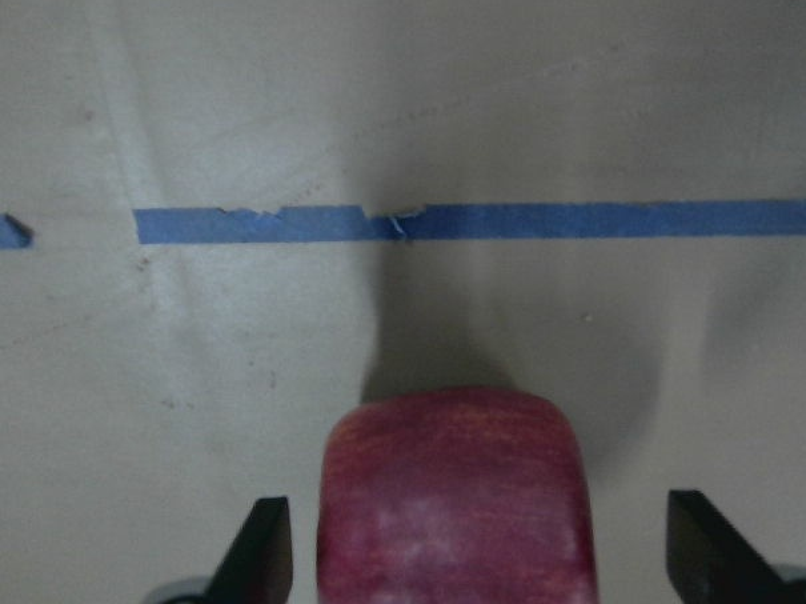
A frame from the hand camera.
The red apple: how far above or below the gripper axis, as the wrist camera sees it? Reply in plain English.
Answer:
Target offset 0.012 metres up.
How big is the sideways gap from the hand to the red apple, and which way? Reply in plain English.
Answer:
0.006 metres to the left to line up with the red apple.
